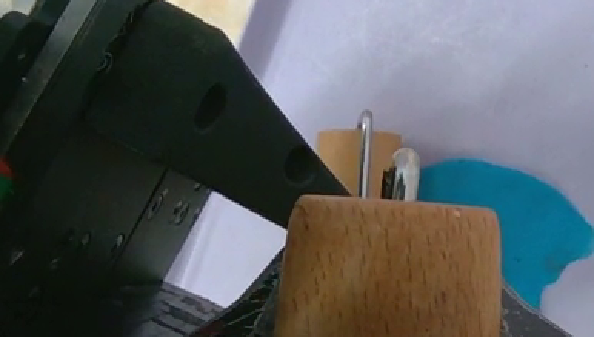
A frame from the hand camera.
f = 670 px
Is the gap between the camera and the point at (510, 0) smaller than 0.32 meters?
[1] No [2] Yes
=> 2
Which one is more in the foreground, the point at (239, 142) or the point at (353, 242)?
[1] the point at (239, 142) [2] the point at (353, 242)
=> 2
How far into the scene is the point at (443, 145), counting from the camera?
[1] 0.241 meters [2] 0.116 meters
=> 1
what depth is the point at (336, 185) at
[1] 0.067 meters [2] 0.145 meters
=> 2
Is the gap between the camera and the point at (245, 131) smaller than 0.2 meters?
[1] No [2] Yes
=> 2
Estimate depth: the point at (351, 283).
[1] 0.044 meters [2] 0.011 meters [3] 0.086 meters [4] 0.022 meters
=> 3
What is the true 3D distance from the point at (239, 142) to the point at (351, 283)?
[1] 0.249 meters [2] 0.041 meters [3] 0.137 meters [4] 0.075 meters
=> 2
